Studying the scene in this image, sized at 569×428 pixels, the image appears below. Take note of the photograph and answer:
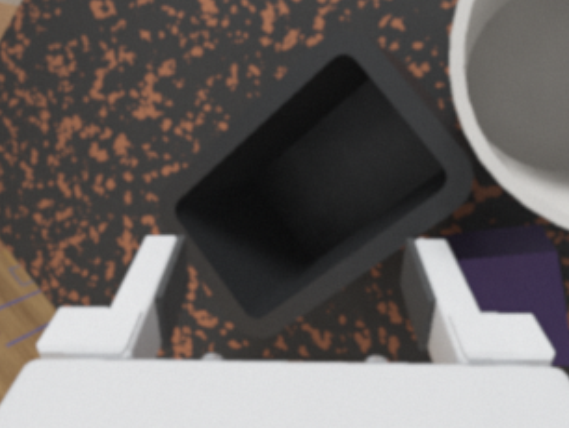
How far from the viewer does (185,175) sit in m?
0.179

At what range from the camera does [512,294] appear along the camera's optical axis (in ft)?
0.595

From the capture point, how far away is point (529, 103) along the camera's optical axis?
0.199m

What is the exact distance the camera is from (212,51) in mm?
251

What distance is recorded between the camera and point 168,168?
0.904ft

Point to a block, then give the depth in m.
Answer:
(516, 280), 0.180 m

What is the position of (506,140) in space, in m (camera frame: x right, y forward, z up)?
(0.097, 0.206, 0.032)

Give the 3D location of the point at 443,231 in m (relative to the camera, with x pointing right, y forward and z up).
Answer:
(0.076, 0.228, -0.008)

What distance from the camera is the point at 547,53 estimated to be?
0.193 meters

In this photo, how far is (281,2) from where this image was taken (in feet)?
0.761

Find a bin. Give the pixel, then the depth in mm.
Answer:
(317, 183), 242 mm

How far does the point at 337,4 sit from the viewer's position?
222 mm
